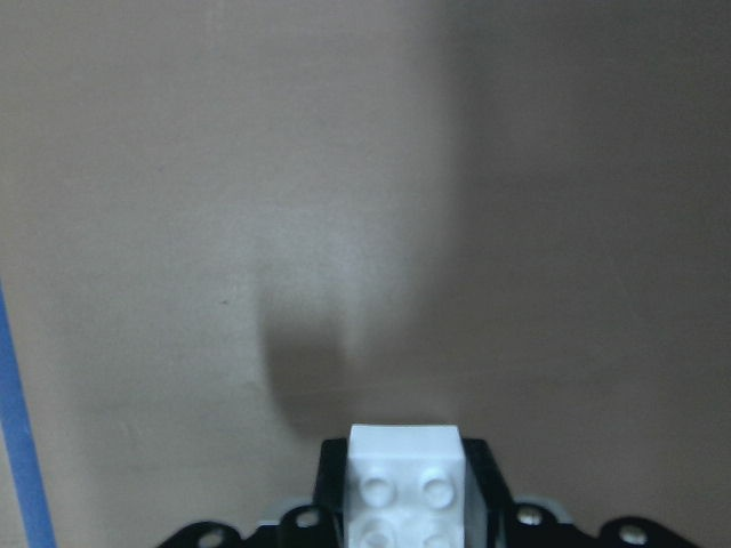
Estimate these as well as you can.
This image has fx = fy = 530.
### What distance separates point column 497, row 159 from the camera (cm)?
around 16.6cm

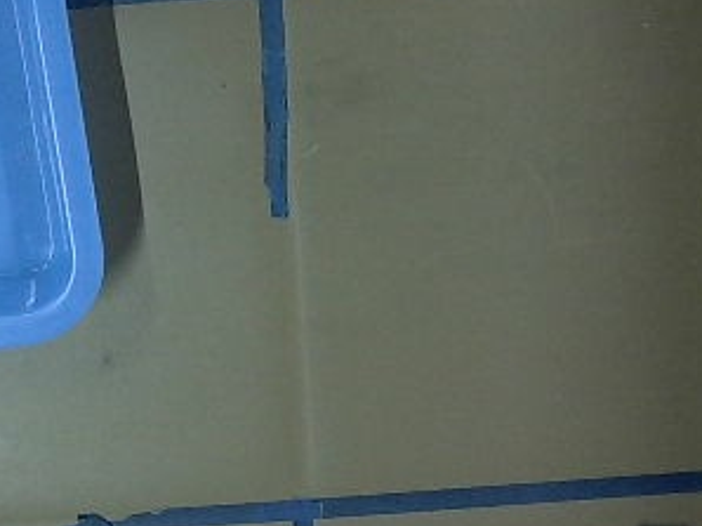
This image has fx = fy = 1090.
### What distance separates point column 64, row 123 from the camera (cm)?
around 41.9cm

